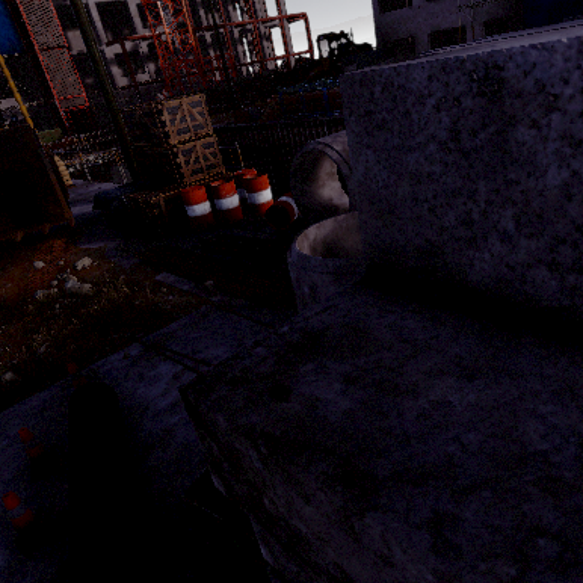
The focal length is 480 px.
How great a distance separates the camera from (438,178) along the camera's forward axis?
3.34 ft

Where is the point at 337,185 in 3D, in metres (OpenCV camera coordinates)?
(0.97, -2.15, 9.98)

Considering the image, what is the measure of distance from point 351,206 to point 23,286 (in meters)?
6.90

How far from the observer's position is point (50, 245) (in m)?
11.8

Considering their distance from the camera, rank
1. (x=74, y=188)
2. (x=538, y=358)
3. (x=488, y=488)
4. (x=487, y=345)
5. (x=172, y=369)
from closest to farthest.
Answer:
(x=488, y=488)
(x=538, y=358)
(x=487, y=345)
(x=172, y=369)
(x=74, y=188)

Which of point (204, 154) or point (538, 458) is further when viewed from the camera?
point (204, 154)

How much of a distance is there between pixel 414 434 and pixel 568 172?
0.51 metres

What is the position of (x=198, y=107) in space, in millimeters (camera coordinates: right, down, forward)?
(-2137, -4262, 11651)

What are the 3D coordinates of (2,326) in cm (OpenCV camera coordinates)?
(-486, 62, 834)

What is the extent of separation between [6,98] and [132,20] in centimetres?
1512

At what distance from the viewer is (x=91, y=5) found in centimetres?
4872

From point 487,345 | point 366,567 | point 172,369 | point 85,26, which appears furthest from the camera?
point 85,26

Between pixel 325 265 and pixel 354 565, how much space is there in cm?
393

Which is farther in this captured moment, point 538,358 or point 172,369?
point 172,369

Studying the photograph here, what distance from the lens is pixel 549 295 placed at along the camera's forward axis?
92 cm

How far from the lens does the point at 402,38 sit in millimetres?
38663

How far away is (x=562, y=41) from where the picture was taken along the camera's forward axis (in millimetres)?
745

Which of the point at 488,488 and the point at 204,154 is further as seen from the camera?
the point at 204,154

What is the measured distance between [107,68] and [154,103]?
153 feet

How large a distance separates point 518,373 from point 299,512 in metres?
0.46

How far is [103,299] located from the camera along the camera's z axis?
25.9ft

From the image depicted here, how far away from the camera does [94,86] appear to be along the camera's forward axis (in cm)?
5407

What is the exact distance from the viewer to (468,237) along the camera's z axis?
1017 mm
